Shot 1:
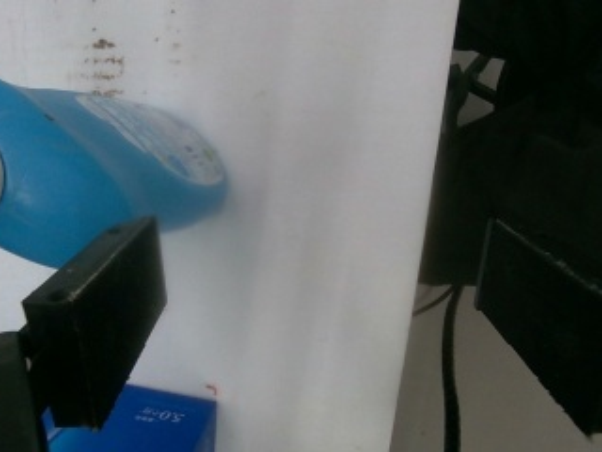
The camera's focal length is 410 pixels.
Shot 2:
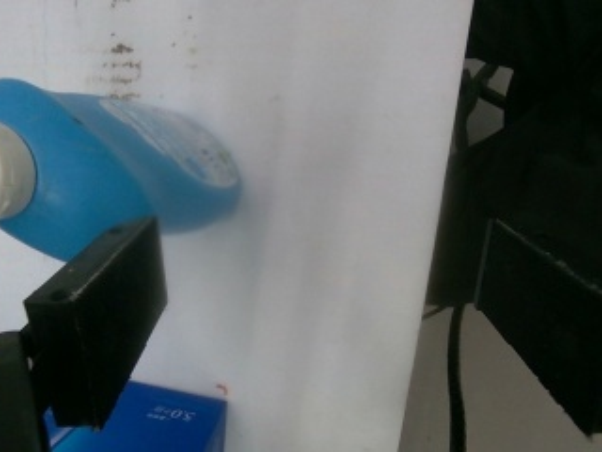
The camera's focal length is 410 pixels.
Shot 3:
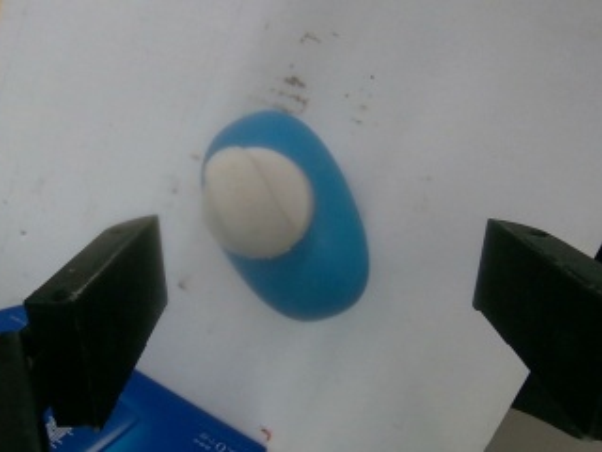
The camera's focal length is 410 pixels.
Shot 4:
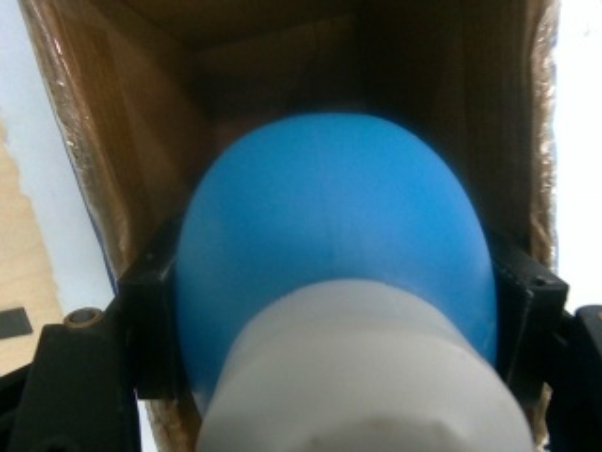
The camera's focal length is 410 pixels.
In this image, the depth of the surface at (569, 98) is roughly 9.6 in.
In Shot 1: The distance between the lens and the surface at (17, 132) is 5.0 in.
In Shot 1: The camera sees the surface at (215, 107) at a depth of 11.2 in.
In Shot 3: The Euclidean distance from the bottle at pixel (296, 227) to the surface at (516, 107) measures 9.3 in.
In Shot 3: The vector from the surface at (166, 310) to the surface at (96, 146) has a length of 5.8 in.
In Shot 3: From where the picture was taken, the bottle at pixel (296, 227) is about 4.7 in away.
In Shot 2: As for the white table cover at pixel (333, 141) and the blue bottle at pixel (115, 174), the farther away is the white table cover.
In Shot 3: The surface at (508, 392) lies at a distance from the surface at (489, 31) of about 9.9 in.
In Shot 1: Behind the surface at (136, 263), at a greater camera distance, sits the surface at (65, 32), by 7.7 in.
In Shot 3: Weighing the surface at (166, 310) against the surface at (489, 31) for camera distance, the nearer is the surface at (489, 31).
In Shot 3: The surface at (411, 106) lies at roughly 11.6 in from the camera.
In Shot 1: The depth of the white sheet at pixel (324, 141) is 11.1 in.
